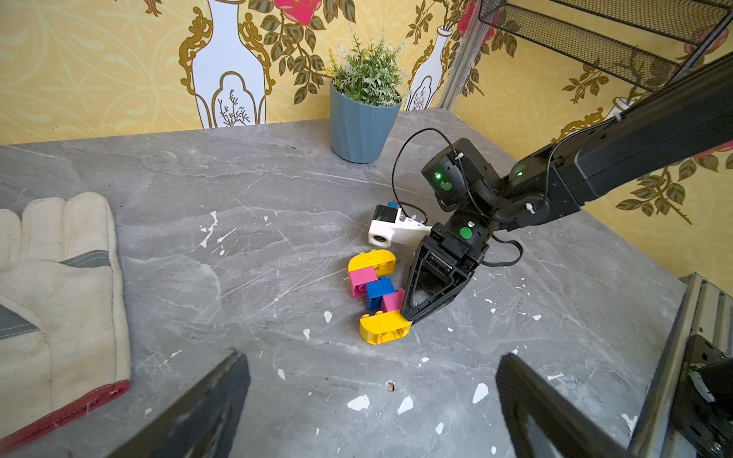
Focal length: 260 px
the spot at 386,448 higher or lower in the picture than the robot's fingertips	lower
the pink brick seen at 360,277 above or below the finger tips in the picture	above
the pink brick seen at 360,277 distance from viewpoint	31 centimetres
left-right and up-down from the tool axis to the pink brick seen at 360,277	1 centimetre to the left, then 11 centimetres down
